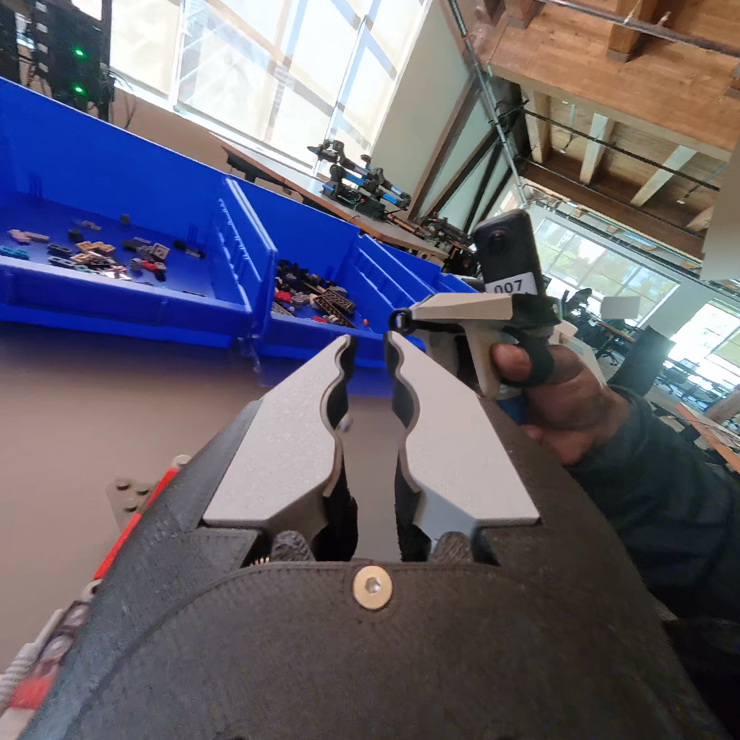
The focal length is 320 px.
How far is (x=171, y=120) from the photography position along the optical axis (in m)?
2.216

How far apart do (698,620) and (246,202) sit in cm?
50.6

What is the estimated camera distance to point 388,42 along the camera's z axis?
3251 mm

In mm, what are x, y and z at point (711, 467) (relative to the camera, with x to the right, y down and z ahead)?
(263, 75, 244)

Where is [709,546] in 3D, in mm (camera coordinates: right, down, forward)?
(238, 123, 222)

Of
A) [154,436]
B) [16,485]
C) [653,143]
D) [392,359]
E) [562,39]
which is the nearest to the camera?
[392,359]

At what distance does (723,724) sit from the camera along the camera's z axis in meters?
0.177

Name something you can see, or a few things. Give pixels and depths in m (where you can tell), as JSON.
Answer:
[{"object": "tiny black ring", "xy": [400, 320]}, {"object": "tall gridded windows", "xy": [254, 68]}, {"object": "brown matte tabletop", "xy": [93, 407], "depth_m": 0.195}, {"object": "blue plastic bins", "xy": [126, 312], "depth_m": 0.226}]

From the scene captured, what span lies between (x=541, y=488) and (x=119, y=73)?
3040 mm

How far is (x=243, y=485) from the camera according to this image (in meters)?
0.071

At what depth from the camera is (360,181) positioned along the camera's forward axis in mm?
2101

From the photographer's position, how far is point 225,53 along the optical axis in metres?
2.304

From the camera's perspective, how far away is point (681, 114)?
10.940ft

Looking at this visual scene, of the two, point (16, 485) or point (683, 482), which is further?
point (683, 482)

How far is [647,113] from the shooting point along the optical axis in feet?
11.338

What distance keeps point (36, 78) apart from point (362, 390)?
246.7 centimetres

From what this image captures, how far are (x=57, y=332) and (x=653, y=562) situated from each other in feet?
1.526

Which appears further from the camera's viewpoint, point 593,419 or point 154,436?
point 593,419
